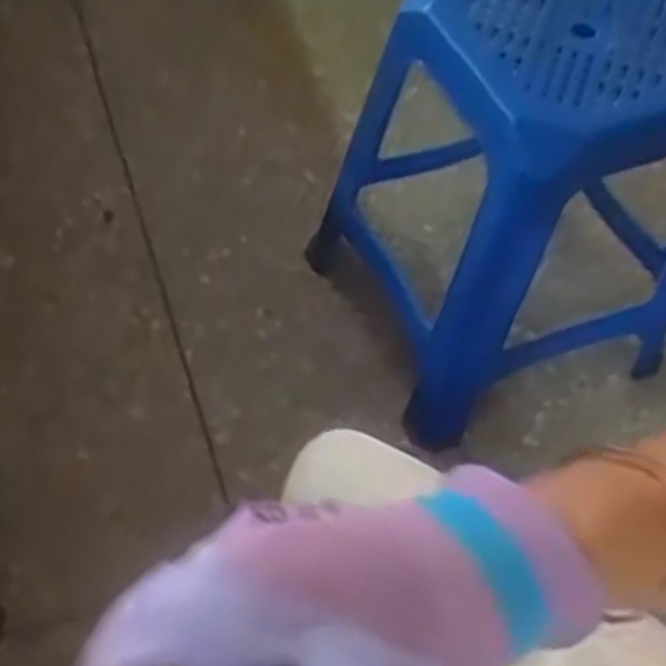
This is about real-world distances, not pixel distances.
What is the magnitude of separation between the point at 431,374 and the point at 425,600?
0.912m

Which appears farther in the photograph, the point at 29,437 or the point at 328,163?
the point at 328,163

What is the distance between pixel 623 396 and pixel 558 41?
47.9cm

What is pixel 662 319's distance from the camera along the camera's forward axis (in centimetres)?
120.1

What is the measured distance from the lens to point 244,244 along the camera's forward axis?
1.345 metres

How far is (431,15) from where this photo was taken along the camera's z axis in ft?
3.302

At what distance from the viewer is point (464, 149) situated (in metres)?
1.246

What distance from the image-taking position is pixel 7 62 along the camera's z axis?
1476 mm

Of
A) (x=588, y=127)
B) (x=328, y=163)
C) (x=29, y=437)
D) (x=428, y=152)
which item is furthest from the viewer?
(x=328, y=163)

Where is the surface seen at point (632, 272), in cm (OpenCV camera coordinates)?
(37.0, -7.4, 128.6)

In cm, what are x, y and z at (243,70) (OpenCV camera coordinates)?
(-13.6, -39.3, 148.7)

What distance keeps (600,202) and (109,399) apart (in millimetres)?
663

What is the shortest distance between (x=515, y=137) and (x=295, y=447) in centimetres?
43.6

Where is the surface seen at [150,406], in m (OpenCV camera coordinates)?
(-0.221, 0.089, 1.175)

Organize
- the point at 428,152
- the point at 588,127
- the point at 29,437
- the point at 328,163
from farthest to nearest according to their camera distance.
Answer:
the point at 328,163 → the point at 428,152 → the point at 29,437 → the point at 588,127

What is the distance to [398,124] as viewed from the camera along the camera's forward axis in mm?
1230

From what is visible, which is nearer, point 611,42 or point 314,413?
point 611,42

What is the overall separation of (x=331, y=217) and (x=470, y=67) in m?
0.483

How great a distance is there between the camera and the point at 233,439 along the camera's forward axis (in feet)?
3.804

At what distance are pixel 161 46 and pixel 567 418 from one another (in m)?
0.797

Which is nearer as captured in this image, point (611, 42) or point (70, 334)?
point (611, 42)

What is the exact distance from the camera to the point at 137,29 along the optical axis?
1504 millimetres

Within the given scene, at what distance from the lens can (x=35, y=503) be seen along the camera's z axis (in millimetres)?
1064
